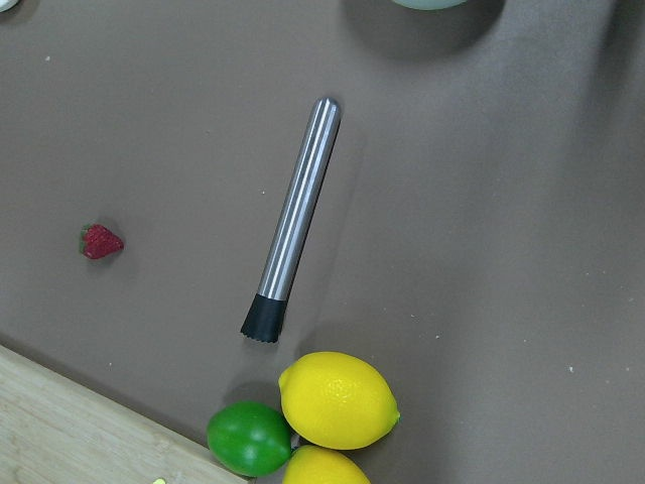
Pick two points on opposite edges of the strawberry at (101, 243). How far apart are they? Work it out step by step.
Real size: about 3.0 cm
Edge pixels: (101, 225), (101, 257)
Apparent size = 257 - 225 = 32 px
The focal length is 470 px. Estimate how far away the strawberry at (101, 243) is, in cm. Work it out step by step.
Distance from the camera = focal length * real size / apparent size = 470 * 3.0 / 32 = 44.1 cm
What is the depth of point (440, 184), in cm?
37.4
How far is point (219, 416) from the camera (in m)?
0.37
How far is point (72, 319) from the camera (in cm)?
45.2
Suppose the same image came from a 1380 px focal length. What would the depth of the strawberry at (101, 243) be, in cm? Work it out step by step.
Distance from the camera = focal length * real size / apparent size = 1380 * 3.0 / 32 = 129.4 cm
